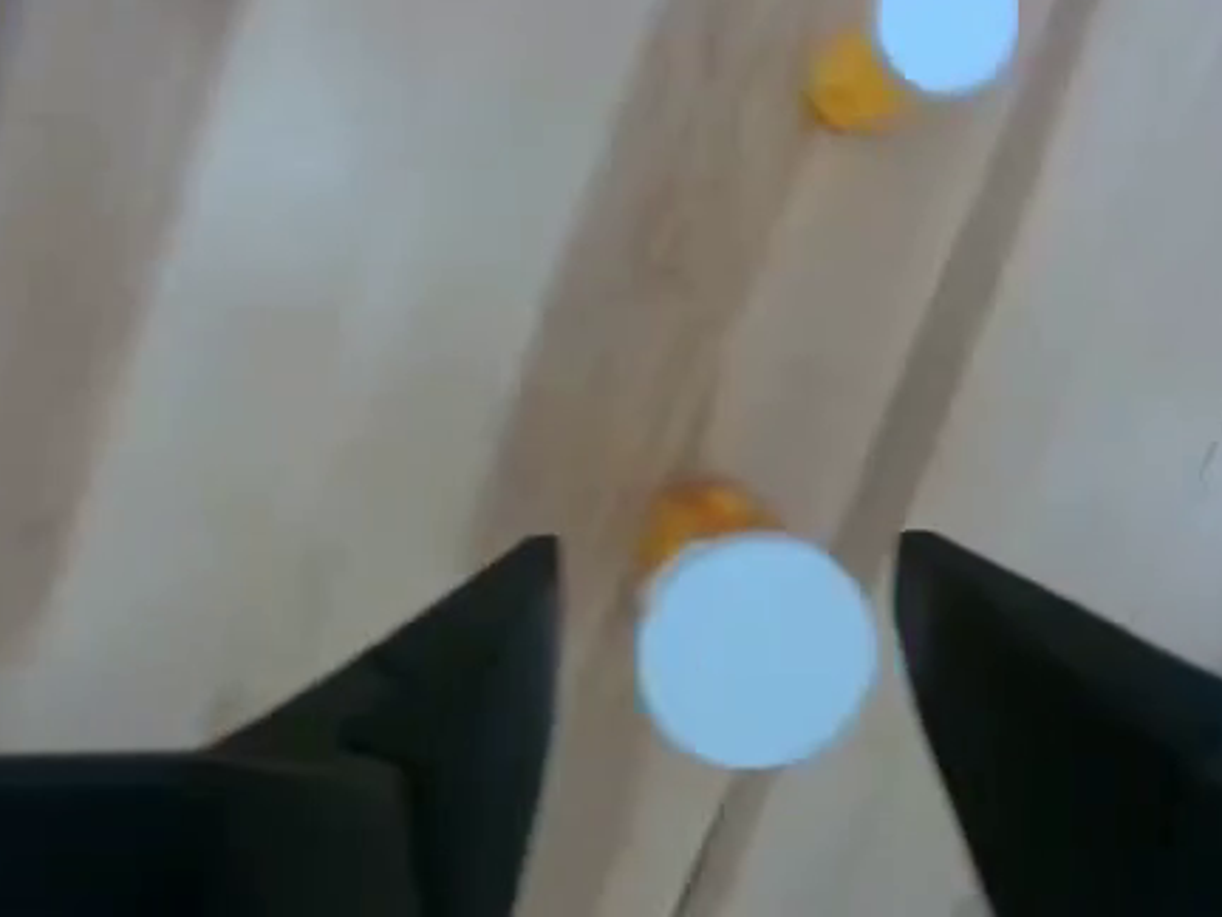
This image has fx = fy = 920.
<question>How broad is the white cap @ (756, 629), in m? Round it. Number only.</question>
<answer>0.05</answer>
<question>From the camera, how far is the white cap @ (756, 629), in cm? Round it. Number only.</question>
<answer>18</answer>
